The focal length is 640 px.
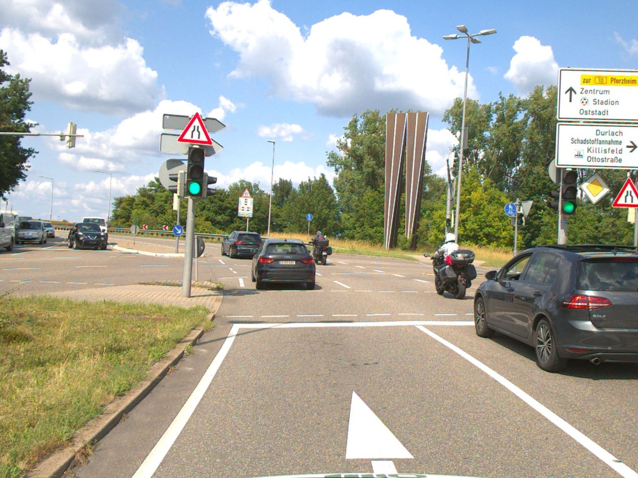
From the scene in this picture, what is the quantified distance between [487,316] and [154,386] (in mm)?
5560

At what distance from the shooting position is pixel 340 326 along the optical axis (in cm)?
1132

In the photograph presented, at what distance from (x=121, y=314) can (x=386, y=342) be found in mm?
4786

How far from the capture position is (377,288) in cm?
1964

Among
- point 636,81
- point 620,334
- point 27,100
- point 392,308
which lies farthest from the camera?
point 27,100

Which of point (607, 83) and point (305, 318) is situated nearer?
point (305, 318)

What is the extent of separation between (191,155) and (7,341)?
8.06m

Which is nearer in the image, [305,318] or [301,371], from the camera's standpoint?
[301,371]

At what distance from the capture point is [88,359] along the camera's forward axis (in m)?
7.25

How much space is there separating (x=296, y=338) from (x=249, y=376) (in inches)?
105

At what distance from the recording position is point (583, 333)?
6.92 metres

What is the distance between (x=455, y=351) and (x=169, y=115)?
9.66 metres

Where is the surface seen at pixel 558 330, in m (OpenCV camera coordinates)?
(2.78, 1.01, 7.38)

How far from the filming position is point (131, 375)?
657 centimetres

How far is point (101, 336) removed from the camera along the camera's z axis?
870 cm

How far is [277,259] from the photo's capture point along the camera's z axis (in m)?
17.9

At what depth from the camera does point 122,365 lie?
23.1ft

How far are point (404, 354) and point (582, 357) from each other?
2.43 meters

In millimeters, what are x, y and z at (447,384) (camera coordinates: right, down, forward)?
(1372, 1489, 6849)

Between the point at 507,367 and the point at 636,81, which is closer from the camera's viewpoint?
the point at 507,367

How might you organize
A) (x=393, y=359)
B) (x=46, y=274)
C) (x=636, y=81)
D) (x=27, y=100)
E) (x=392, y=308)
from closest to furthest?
(x=393, y=359), (x=392, y=308), (x=636, y=81), (x=46, y=274), (x=27, y=100)

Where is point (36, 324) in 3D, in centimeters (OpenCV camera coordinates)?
(-384, 110, 892)

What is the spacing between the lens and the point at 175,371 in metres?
7.51
